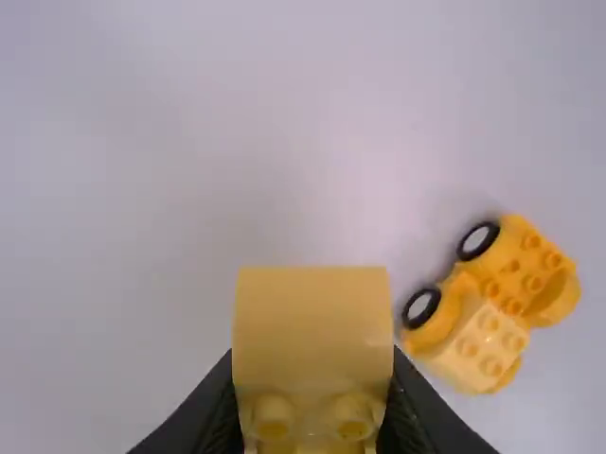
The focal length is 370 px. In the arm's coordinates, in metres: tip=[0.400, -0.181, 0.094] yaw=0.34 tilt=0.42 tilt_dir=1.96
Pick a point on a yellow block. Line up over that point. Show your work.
Yellow block: at (312, 326)
Spot straight below the gripper: (313, 364)
Offset right in the image ≈ 0.000 m
Offset up in the image ≈ 0.016 m
Image right, in the arm's axes = (cos(yaw), sin(yaw)) = (cos(0.34), sin(0.34)) = (0.943, 0.333)
Image up, in the arm's axes = (-sin(yaw), cos(yaw)) = (-0.333, 0.943)
Move = offset right × image right + offset up × image up = 0.000 × (0.943, 0.333) + 0.016 × (-0.333, 0.943) = (-0.005, 0.015) m
Goal = tip + move = (0.400, -0.181) + (-0.005, 0.015) = (0.395, -0.166) m
Distance to move = √((-0.005)² + 0.015²) = 0.016 m
Already lined up (within 0.02 m)? 0.016 < 0.02, so yes
